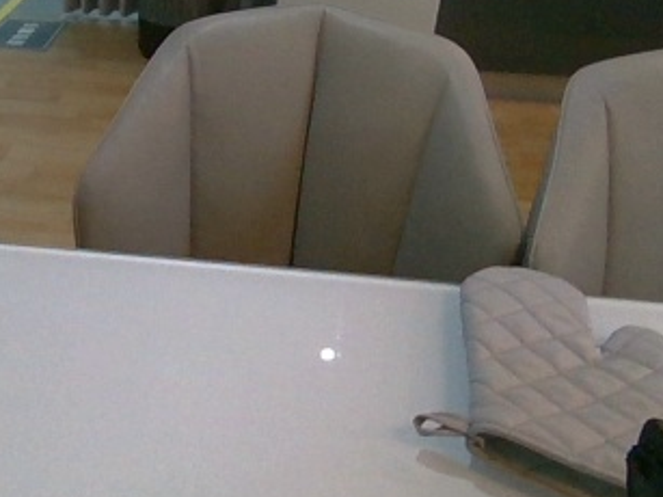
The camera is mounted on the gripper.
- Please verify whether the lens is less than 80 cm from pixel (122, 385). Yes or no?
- Yes.
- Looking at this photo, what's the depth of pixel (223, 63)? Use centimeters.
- Roughly 88.2 cm.
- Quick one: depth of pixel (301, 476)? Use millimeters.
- Roughly 578 mm.
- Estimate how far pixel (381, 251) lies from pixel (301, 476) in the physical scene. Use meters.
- Roughly 0.435 m.
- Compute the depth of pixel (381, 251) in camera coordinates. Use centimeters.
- Roughly 98.0 cm.
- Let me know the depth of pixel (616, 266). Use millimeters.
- Roughly 952 mm.
